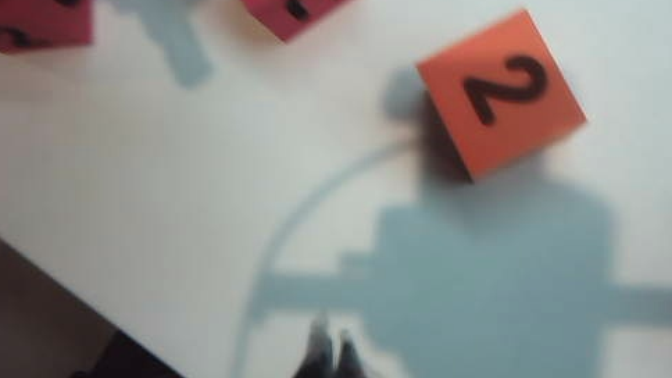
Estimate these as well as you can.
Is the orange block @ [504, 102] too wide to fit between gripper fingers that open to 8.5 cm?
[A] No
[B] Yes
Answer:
A
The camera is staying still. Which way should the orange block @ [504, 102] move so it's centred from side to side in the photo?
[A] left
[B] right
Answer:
A
